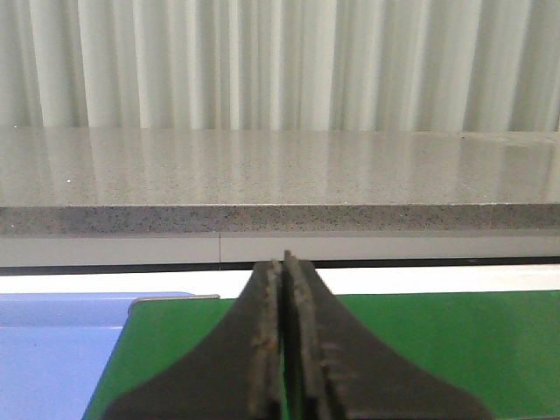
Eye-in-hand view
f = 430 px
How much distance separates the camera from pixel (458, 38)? 100.4 cm
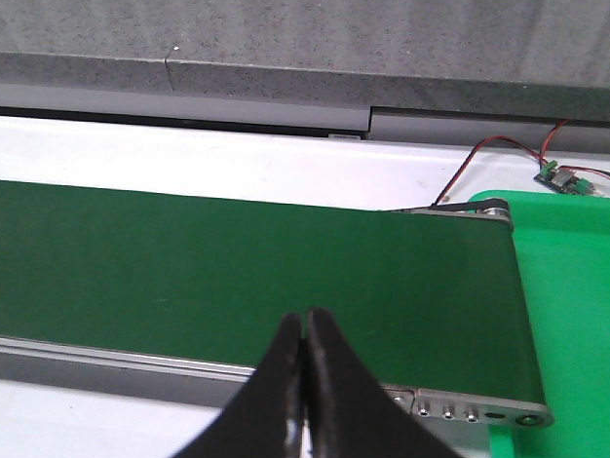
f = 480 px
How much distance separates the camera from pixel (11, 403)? 35.7 cm
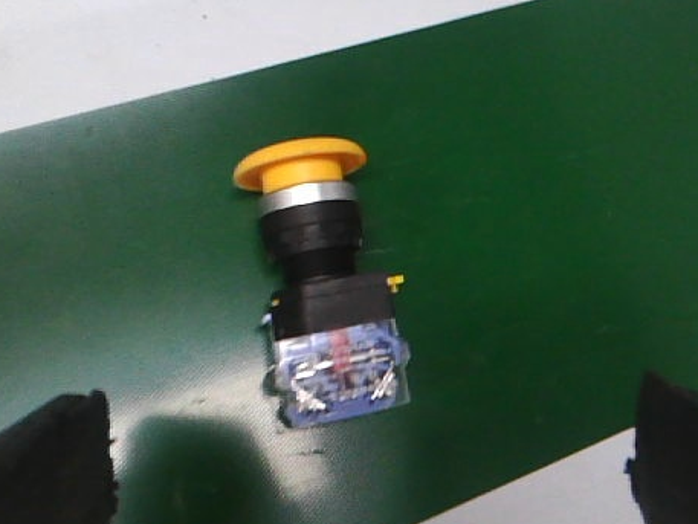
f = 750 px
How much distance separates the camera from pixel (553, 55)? 26.3 cm
